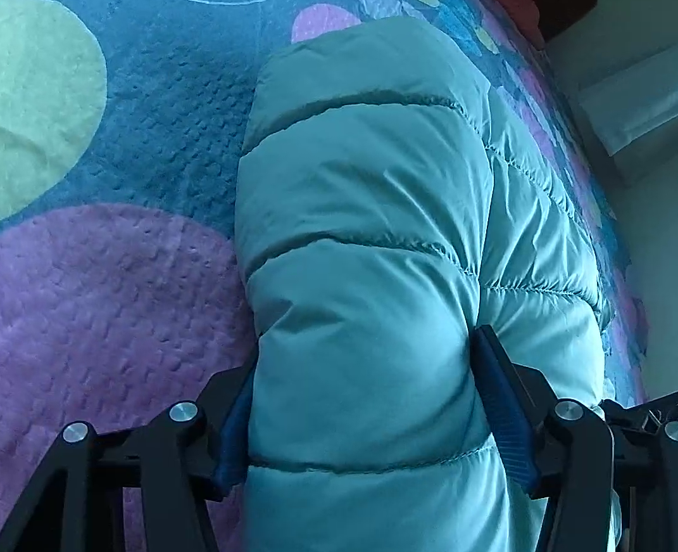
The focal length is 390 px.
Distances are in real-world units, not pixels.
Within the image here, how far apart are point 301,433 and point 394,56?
126 mm

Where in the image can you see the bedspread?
[30, 83]

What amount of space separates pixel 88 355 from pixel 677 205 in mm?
1140

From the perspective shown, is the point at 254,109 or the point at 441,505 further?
the point at 254,109

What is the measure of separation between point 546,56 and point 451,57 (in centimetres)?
153.5

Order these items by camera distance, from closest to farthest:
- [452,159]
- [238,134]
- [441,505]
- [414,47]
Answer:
[441,505], [452,159], [414,47], [238,134]

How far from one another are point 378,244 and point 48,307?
0.313ft

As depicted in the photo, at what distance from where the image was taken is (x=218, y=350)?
0.126m

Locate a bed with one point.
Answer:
(30, 115)

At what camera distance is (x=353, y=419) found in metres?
0.081

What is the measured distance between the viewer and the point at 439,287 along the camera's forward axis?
3.79 inches

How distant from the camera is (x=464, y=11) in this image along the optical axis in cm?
50.8

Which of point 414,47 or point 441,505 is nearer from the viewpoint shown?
point 441,505

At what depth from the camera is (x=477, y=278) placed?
10.5 cm

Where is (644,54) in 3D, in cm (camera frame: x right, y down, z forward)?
(114.5, -81.8, 96.1)

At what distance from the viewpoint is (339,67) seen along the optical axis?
127 mm

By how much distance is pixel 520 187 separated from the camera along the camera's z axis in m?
0.126

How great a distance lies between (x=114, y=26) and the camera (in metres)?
0.118

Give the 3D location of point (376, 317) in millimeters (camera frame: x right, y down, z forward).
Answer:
(9, 9, 89)
